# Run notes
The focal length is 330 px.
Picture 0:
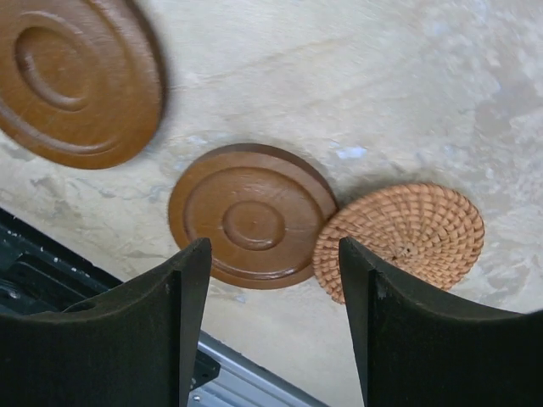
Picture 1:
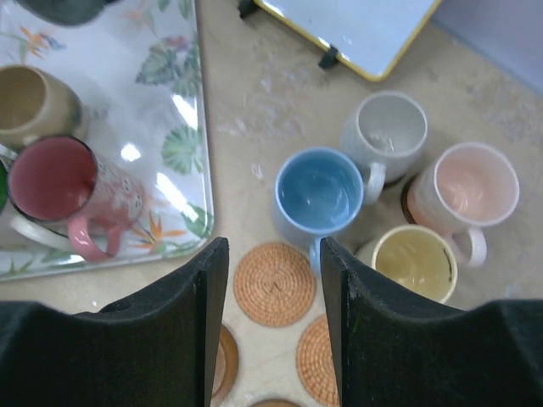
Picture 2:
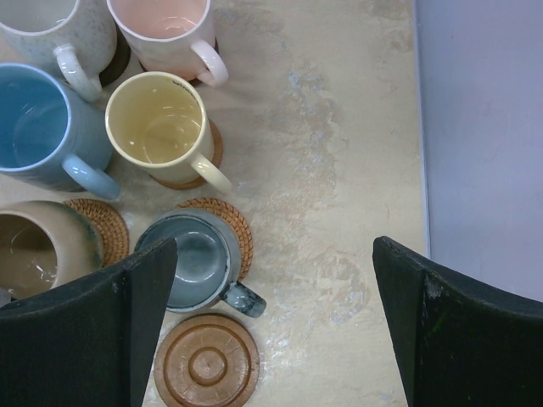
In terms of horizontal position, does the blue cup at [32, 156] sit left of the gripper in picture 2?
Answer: Yep
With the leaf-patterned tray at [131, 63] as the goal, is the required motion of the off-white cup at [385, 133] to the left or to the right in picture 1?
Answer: Left
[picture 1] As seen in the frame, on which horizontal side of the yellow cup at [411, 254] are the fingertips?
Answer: Left
